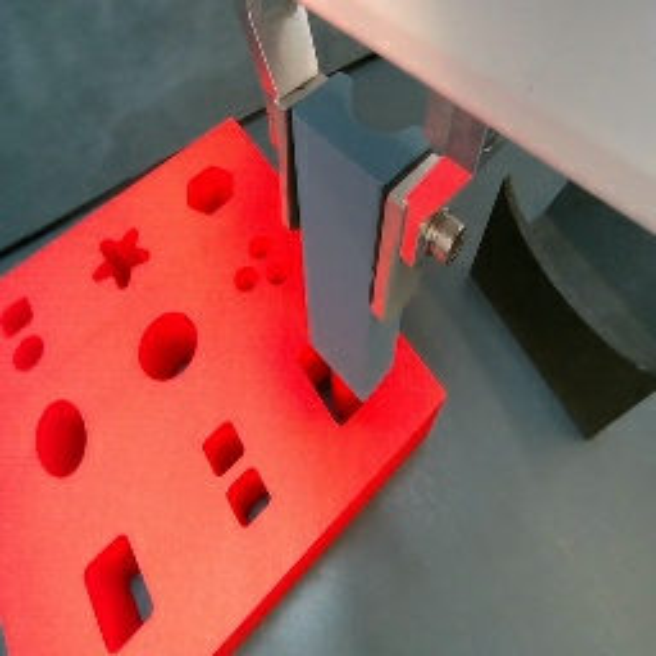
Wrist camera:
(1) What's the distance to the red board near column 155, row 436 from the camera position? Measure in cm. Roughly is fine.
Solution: 22cm from the camera.
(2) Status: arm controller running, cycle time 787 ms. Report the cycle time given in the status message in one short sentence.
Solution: The cycle time is 787 ms.
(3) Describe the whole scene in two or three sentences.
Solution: A gripper with metal fingers holds a blue-grey block with a notched top over a slot near the corner of a thick red board. The board has holes of various shapes, including a star, a hexagon, ovals and squares. It rests on a grey surface, and a dark piece with a curved edge is on the right.
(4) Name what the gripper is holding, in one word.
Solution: Block
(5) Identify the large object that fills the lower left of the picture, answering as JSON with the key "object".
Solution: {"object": "red board with shaped holes"}
